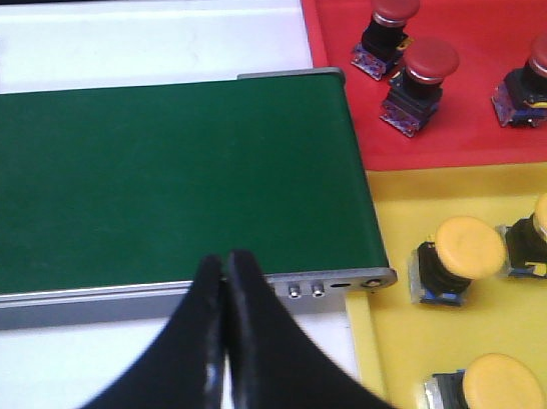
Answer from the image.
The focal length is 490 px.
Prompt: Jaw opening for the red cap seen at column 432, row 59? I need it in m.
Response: 0.035 m

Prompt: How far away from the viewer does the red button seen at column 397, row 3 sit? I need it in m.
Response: 0.387 m

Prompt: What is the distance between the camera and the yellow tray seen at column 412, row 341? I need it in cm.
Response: 32.4 cm

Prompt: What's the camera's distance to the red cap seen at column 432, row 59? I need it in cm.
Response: 35.3 cm

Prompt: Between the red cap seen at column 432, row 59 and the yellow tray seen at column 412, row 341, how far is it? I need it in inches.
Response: 7.6 in

